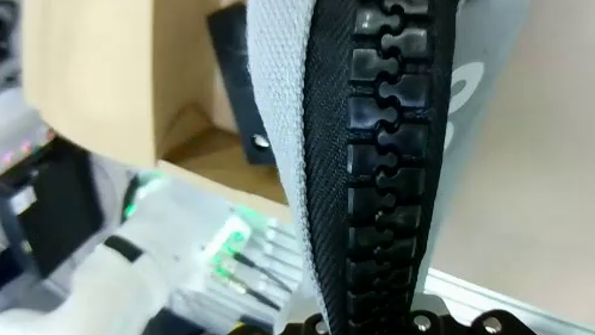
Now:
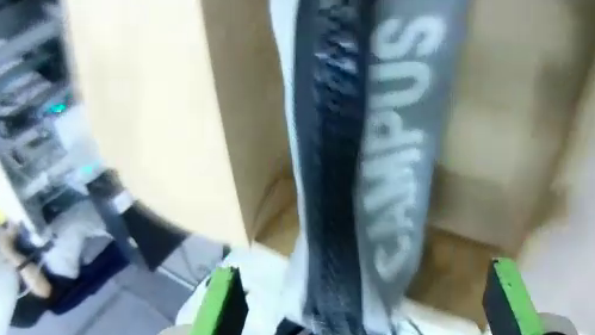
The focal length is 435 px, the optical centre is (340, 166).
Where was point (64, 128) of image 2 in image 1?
out of view
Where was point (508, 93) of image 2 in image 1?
hidden
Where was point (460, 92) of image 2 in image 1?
hidden
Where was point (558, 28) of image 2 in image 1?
out of view
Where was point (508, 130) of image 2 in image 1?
hidden
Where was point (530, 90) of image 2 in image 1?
hidden
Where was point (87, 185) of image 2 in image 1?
out of view
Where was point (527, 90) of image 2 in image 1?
hidden
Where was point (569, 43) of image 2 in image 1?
out of view
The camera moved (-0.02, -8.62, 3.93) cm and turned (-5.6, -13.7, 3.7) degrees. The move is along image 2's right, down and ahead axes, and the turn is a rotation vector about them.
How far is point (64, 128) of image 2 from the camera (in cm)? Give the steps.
In image 1: out of view, so can't triangulate
Depth by eye ≈ 178.9 cm
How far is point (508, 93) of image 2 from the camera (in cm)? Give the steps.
In image 1: hidden, so can't triangulate
Depth by eye ≈ 23.9 cm
